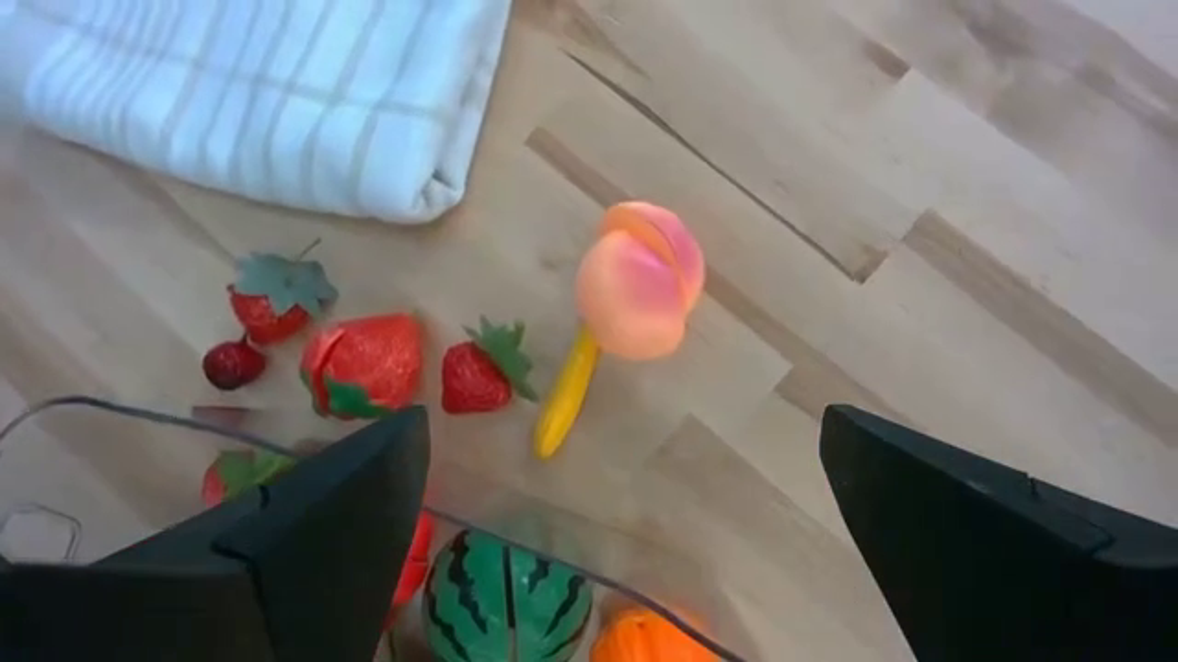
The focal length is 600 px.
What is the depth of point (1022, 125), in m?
0.249
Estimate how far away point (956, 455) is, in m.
0.084
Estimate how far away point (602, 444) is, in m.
0.262
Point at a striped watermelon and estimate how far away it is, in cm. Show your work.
Position in the image: (507, 598)
Edges: (426, 595), (593, 595)
Apparent size = 593 - 426 = 167 px
Physical size ~ 6.0 cm
Depth = focal length * physical size / apparent size = 600 * 6.0 / 167 = 21.6 cm
